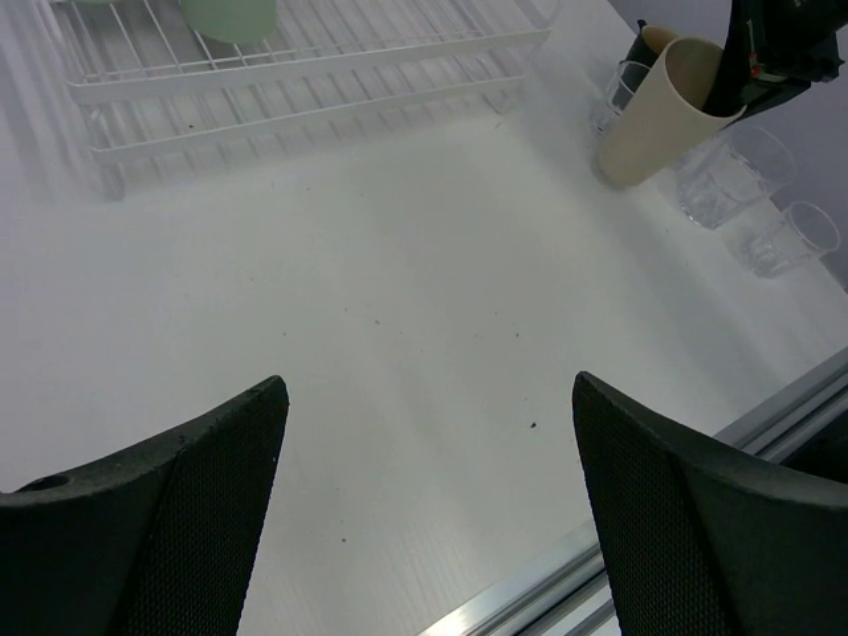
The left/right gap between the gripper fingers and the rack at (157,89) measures 17.2 centimetres to the left.
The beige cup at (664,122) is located 42.9 centimetres from the end effector's fingertips.
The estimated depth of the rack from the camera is 32.6 centimetres.
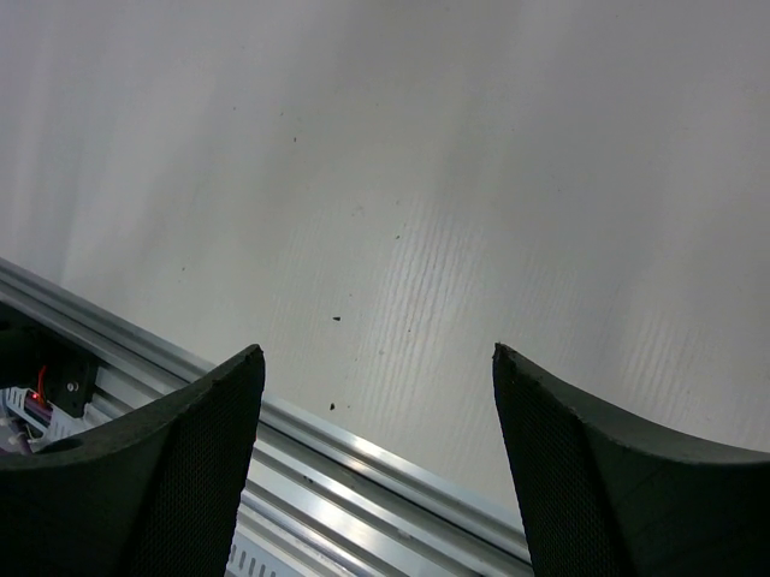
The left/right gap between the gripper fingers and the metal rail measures 3.7 centimetres to the left.
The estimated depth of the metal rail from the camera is 36.9 centimetres.
